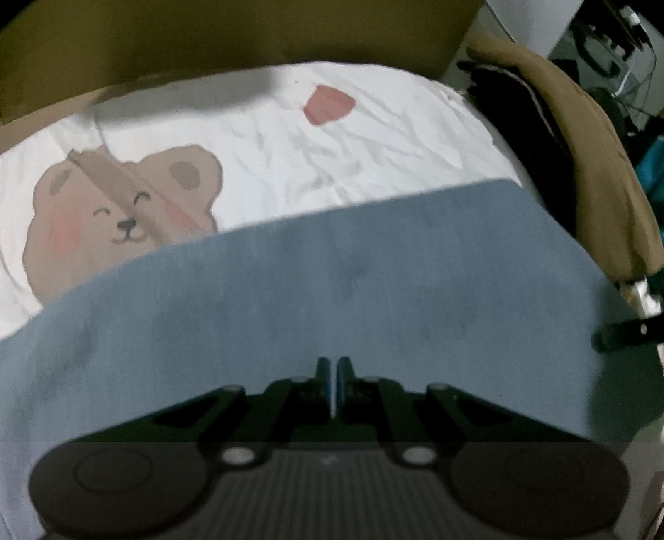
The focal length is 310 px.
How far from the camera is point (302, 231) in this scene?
0.178 m

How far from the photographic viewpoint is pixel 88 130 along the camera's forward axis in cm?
20.5

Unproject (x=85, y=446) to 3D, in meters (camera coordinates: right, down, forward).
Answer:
(-0.062, 0.038, 0.052)

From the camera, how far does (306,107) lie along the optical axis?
26.4 cm

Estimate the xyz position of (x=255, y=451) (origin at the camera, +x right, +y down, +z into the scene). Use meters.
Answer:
(-0.017, 0.034, 0.061)

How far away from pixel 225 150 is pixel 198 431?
22.6 cm

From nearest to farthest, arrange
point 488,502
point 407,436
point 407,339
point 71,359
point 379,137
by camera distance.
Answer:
point 488,502 → point 407,436 → point 71,359 → point 407,339 → point 379,137

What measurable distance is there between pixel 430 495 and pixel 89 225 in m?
0.254

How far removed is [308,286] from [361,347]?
0.145ft

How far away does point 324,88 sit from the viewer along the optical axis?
283 mm

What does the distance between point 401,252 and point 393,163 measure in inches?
4.28

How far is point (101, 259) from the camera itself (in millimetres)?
168

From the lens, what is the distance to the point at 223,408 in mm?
85

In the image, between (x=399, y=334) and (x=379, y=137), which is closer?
(x=399, y=334)

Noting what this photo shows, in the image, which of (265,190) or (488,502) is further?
(265,190)

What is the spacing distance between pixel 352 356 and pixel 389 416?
87 millimetres

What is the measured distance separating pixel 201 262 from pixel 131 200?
10.1 cm

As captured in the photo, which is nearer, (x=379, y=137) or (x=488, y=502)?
(x=488, y=502)

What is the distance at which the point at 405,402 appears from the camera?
0.277 ft

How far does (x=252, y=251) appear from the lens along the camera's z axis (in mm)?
163

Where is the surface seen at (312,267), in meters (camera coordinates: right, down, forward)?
(-0.010, -0.016, 0.174)

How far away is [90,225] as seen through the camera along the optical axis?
175 mm

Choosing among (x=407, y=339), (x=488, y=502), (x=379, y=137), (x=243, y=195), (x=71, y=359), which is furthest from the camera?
(x=379, y=137)
